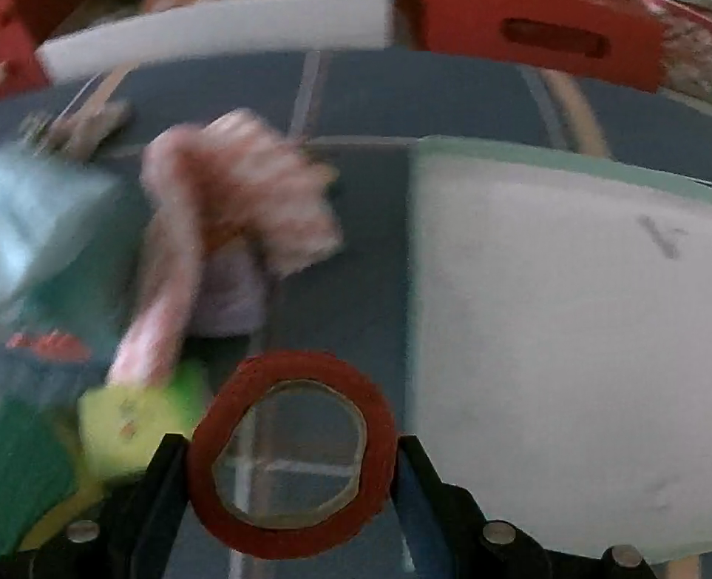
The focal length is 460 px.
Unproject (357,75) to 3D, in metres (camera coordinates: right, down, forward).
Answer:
(0.007, -0.182, 0.358)

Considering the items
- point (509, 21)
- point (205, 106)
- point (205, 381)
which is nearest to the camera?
point (205, 381)

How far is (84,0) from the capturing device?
469 millimetres

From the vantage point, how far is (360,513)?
0.101 m

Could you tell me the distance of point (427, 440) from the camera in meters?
0.200

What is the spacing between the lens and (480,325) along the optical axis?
232 mm

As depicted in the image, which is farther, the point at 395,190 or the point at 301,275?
the point at 395,190

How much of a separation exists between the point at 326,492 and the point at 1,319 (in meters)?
0.155

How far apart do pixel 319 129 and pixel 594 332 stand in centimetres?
22.7

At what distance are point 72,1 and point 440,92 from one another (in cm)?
51.4

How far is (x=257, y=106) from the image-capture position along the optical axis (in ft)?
1.097

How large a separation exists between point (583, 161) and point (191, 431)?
0.926ft

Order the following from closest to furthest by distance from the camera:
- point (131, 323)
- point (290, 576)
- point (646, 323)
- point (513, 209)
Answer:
point (290, 576), point (131, 323), point (646, 323), point (513, 209)

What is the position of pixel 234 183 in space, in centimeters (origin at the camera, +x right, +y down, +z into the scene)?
(-5.7, -5.1, 20.6)

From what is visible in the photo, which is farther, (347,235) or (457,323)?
(347,235)

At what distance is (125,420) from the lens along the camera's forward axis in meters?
0.183

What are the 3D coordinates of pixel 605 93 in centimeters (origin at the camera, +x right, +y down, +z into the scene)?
(25.0, -19.2, 36.8)

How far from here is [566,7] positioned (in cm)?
42.2

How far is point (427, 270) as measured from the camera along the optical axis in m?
0.248

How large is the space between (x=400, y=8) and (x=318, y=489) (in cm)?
64.8

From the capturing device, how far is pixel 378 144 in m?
0.307

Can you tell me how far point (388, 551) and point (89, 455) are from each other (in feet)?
0.474

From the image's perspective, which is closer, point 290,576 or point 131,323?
point 290,576
